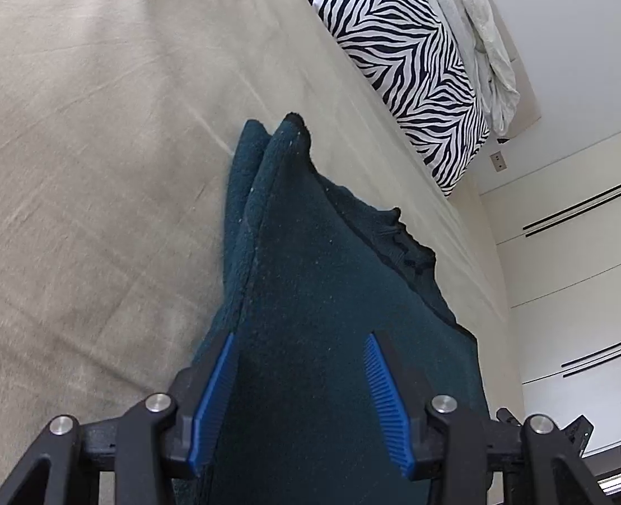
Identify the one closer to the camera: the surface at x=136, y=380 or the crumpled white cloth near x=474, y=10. The surface at x=136, y=380 is closer to the camera.
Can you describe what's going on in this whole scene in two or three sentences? A gripper with blue pads is positioned over a piece of dark teal fabric, possibly a garment, lying on a beige sheet. A black-and-white zebra-patterned pillow and some rumpled white cloth lie farther back. Pale cabinet or drawer fronts with dark handles are on the right.
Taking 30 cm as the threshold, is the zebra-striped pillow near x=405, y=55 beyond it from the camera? Yes.
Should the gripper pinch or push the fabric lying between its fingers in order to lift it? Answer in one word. Pinch
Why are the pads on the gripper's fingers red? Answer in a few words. They're blue, not red.
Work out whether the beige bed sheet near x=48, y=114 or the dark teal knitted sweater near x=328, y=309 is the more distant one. The dark teal knitted sweater is more distant.
